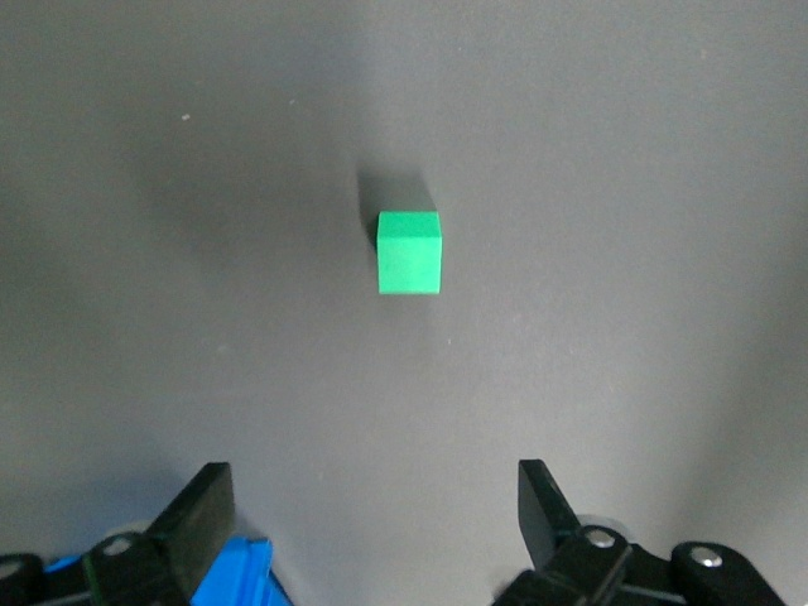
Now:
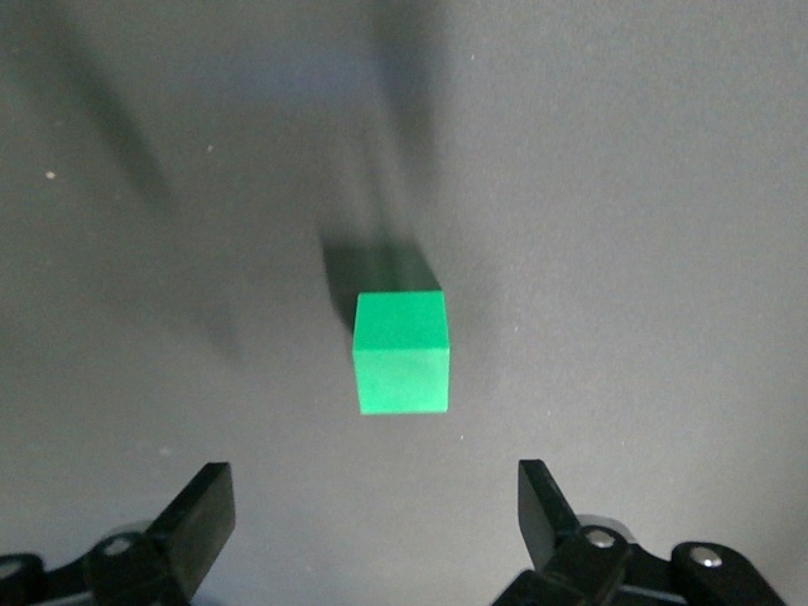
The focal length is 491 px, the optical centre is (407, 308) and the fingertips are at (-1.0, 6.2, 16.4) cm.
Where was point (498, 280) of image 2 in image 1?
[476, 204]
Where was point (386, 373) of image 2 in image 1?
[397, 257]
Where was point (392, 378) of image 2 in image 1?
[401, 261]
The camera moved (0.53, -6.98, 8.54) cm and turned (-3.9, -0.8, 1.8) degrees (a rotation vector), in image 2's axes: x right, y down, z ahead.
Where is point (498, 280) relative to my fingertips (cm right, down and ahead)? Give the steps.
Same point in image 1: (476, 204)
Lens distortion: small
With the camera's turn undone = (476, 204) rotated by (3.9, 0.8, -1.8) degrees = (480, 166)
Disparity in y = 166 - 280 = -114 px
Pixels from centre = 166 - 308 = -142 px
Depth = (focal length * move down - pixels from centre * move ahead) / disparity = (491 * (-6.98) - (-142) * 8.54) / (-114) = (-3427.18 - (-1212.68)) / (-114) = -2214.5 / (-114) = 19.4 cm
Right of the camera = (x - centre x) * depth / focal length = (498 - 407) * 19.4 / 491 = 3.6 cm
Down from the camera = (y - centre y) * depth / focal length = (280 - 308) * 19.4 / 491 = -1.1 cm
From the fingertips = (right, down, depth) - fingertips = (3.6, -1.1, 19.4) - (-1.0, 6.2, 16.4) = (4.6, -7.3, 3.0) cm
Between the fingers? no
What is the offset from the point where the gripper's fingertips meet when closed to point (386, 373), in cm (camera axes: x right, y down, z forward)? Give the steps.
Same point in image 1: (397, 257)
Lens distortion: small
With the camera's turn undone = (397, 257) rotated by (3.9, 0.8, -1.8) degrees = (402, 223)
Disparity in y = 223 - 373 = -150 px
Pixels from centre = 223 - 308 = -85 px
Depth = (focal length * move down - pixels from centre * move ahead) / disparity = (491 * (-6.98) - (-85) * 8.54) / (-150) = (-3427.18 - (-725.9)) / (-150) = -2701.28 / (-150) = 18.0 cm
Right of the camera = (x - centre x) * depth / focal length = (386 - 407) * 18.0 / 491 = -0.8 cm
Down from the camera = (y - centre y) * depth / focal length = (373 - 308) * 18.0 / 491 = 2.4 cm
From the fingertips = (right, down, depth) - fingertips = (-0.8, 2.4, 18.0) - (-1.0, 6.2, 16.4) = (0.2, -3.8, 1.6) cm
Between the fingers? no
